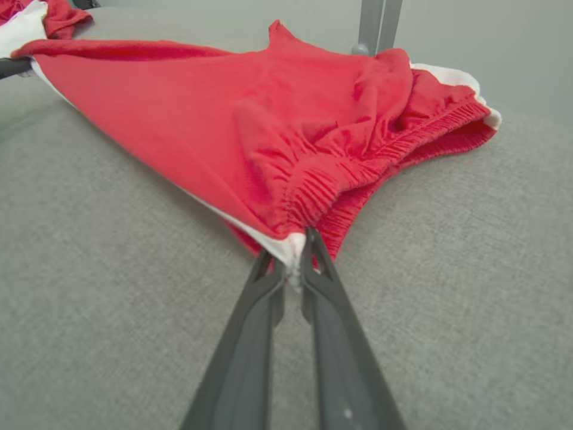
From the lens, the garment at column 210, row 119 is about 20cm away.
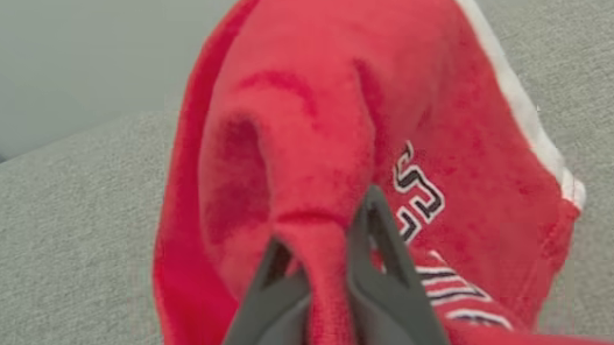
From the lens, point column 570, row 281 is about 20cm away.
